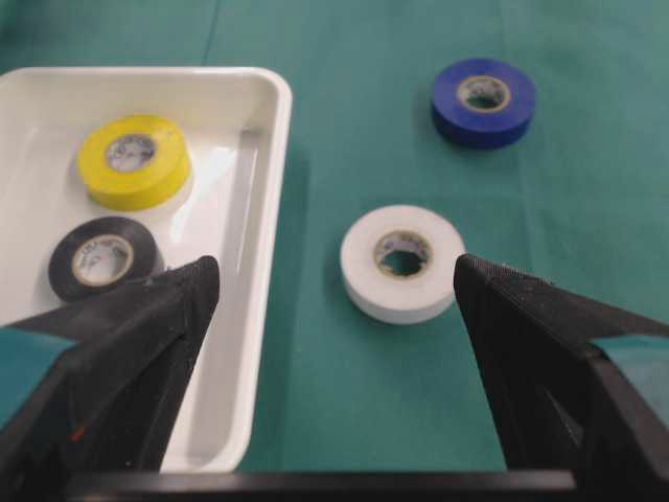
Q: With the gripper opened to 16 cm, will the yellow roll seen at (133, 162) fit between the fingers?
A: yep
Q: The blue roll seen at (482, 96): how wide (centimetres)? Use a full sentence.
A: The blue roll seen at (482, 96) measures 7.2 cm across.
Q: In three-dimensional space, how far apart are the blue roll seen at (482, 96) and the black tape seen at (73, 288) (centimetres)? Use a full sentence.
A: The Euclidean distance from the blue roll seen at (482, 96) to the black tape seen at (73, 288) measures 31.8 cm.
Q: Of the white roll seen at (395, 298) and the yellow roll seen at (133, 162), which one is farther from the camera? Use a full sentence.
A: Between the yellow roll seen at (133, 162) and the white roll seen at (395, 298), the object deeper in the scene is the yellow roll.
